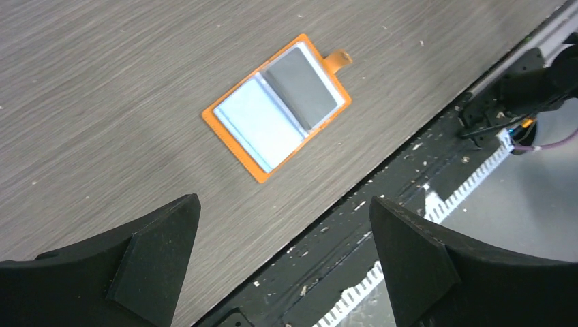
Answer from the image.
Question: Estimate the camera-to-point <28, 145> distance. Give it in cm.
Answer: 27.3cm

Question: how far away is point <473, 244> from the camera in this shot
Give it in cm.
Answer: 8.3cm

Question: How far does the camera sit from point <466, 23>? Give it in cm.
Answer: 44.2cm

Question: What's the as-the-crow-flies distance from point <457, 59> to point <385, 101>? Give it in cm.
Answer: 14.8cm

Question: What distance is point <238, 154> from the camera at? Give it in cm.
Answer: 33.4cm

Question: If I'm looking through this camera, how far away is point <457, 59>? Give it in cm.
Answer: 43.9cm

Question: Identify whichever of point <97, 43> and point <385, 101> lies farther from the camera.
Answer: Point <385, 101>

